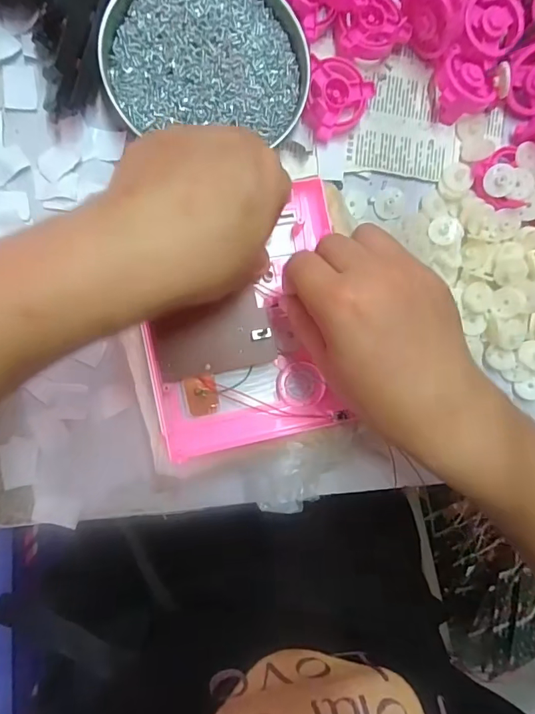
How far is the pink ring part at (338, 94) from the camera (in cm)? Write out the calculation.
Opposite edges: (332, 56), (332, 141)
Actual size ≈ 6.1 cm
Size in the image = 141 - 56 = 85 px
Focal length ≈ 440 px
Distance from the camera = focal length * actual size / size in the image = 440 * 6.1 / 85 = 31.6 cm
